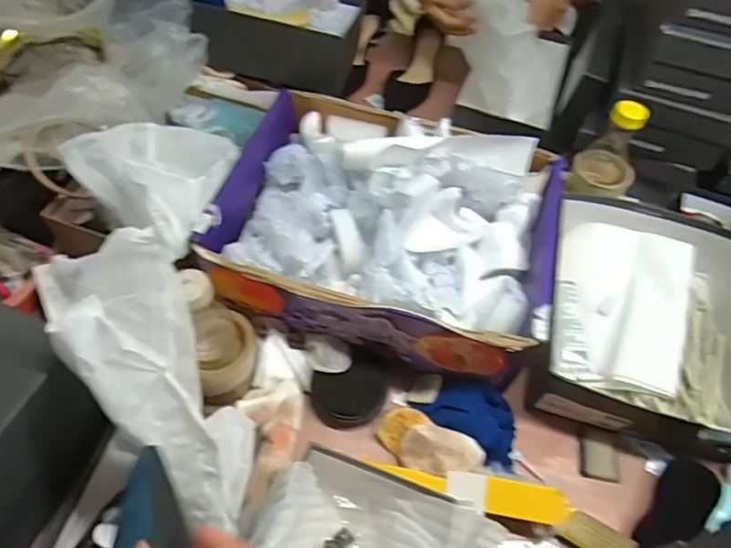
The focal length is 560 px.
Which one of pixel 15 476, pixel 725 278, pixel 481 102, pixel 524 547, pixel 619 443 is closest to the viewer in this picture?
pixel 15 476

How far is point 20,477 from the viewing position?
1.664ft

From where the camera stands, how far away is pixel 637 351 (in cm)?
70.5

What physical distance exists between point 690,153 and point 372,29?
1.977 feet

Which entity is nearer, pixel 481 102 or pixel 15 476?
pixel 15 476

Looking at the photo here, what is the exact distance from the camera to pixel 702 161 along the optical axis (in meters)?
0.83

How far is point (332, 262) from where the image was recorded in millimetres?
712

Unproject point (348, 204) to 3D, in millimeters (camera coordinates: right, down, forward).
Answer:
(-23, -91, 734)

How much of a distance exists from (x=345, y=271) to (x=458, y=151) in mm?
205

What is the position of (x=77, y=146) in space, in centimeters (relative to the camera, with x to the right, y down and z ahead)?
(-32.9, -14.6, 64.0)

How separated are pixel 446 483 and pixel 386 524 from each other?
85mm

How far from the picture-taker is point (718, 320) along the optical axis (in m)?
0.77

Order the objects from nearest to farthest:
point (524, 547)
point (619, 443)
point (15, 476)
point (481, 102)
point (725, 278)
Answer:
point (15, 476) → point (524, 547) → point (619, 443) → point (725, 278) → point (481, 102)

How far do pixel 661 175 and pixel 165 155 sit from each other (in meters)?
0.77

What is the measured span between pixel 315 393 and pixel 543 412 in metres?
0.28

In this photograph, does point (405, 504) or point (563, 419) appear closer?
point (405, 504)

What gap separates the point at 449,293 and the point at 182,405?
344 mm

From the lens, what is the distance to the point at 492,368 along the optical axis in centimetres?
63.6

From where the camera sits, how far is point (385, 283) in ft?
2.06

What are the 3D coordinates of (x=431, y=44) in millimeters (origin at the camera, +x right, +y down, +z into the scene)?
(127, -444, 1079)

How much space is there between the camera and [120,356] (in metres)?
0.45

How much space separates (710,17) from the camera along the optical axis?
27.39 inches

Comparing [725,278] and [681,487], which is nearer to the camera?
[681,487]
